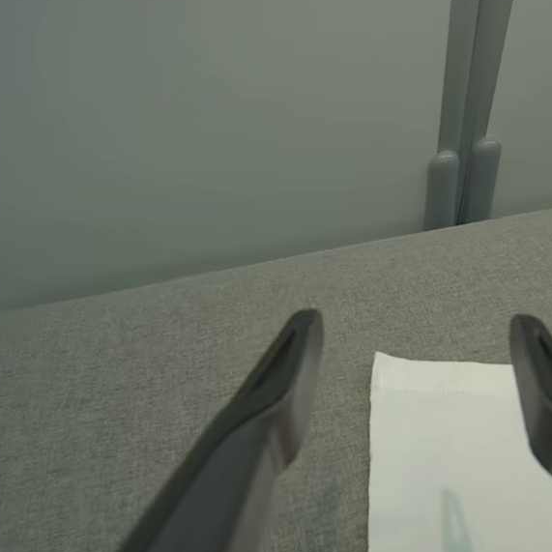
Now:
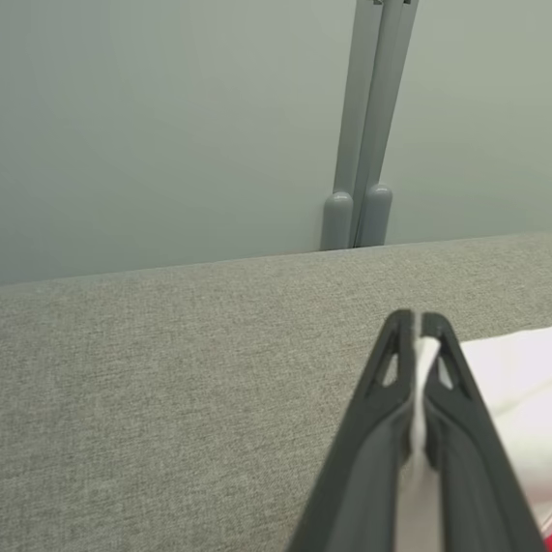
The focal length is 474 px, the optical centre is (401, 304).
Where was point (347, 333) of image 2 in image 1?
[472, 335]
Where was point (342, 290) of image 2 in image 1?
[463, 282]
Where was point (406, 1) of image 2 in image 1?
out of view
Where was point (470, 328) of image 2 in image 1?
out of view
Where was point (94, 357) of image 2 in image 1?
[216, 373]
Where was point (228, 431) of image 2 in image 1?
[355, 457]
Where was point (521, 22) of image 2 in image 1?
out of view
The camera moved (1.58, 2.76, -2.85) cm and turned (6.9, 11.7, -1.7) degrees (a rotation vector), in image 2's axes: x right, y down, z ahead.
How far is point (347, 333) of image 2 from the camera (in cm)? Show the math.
Match in image 1: (472, 335)
Lens distortion: small
With the camera's turn undone = (472, 335) rotated by (-6.9, -11.7, 1.7) degrees = (373, 393)
Disparity in y = 393 - 333 = 60 px
Pixels from centre = 393 - 304 = 89 px
Depth = (focal length * move down - pixels from centre * move ahead) / disparity = (474 * 2.76 - 89 * (-2.85)) / 60 = (1308.24 - (-253.65)) / 60 = 1561.89 / 60 = 26.0 cm
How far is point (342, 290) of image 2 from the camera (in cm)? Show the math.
Match in image 1: (463, 282)
Lens distortion: small
With the camera's turn undone = (463, 282) rotated by (-6.9, -11.7, 1.7) degrees = (365, 340)
Disparity in y = 340 - 290 = 50 px
Pixels from centre = 340 - 304 = 36 px
Depth = (focal length * move down - pixels from centre * move ahead) / disparity = (474 * 2.76 - 36 * (-2.85)) / 50 = (1308.24 - (-102.6)) / 50 = 1410.84 / 50 = 28.2 cm
